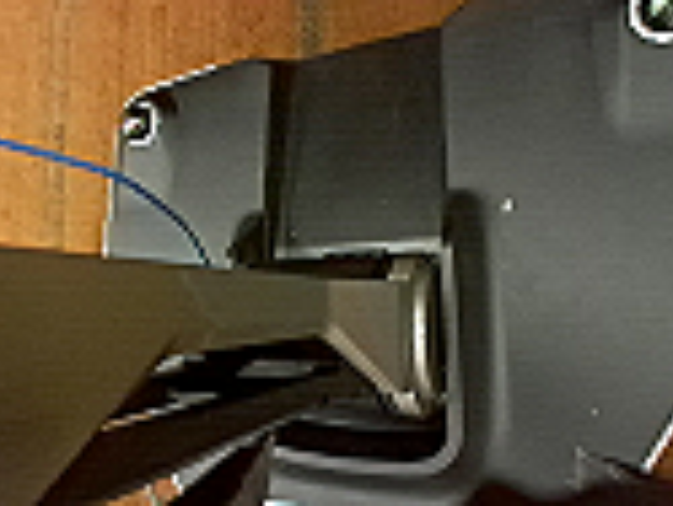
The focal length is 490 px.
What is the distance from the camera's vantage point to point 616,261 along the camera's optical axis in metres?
0.35

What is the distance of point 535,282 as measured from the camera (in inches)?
14.51

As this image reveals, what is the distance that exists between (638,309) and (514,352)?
9.2 centimetres

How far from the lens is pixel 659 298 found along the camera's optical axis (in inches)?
13.25

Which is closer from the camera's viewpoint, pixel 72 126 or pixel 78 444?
pixel 78 444

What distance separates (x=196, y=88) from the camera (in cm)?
56.3

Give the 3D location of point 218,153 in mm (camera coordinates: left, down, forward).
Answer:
(128, -108, 533)

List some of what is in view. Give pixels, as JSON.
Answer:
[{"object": "blue cable", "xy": [67, 158]}]

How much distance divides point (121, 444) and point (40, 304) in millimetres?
64

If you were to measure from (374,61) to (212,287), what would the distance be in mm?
406

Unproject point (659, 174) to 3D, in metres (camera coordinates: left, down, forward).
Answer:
(-0.237, -0.057, 0.348)

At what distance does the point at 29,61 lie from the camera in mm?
1141

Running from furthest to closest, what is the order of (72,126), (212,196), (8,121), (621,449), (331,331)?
1. (8,121)
2. (72,126)
3. (212,196)
4. (621,449)
5. (331,331)

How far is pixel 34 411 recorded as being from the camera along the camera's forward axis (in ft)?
0.38

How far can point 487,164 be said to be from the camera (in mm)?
398

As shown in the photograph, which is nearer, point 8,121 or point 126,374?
point 126,374

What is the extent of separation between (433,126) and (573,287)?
0.633 ft

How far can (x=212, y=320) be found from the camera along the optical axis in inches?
6.90
